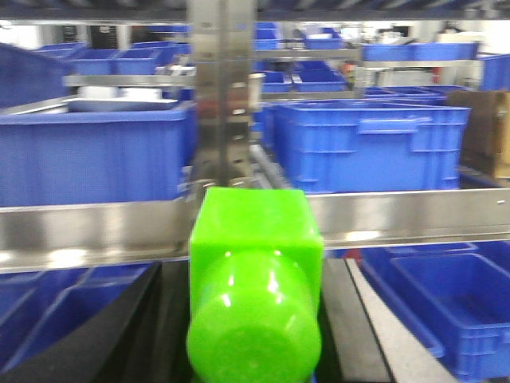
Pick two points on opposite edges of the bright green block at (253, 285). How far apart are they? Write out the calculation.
Real span ≈ 3.0 cm
Edges: (190, 284), (318, 287)
Apparent span = √((318 - 190)² + (287 - 284)²) = 128 px
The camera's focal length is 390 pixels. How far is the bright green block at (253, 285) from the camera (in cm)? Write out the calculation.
Distance from the camera = focal length · real span / apparent span = 390 · 3.0 / 128 = 9.1 cm
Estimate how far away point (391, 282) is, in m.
1.405
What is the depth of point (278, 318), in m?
0.080
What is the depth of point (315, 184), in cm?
74.9
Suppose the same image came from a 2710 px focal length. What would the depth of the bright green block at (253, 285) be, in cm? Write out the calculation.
Distance from the camera = focal length · real span / apparent span = 2710 · 3.0 / 128 = 63.5 cm
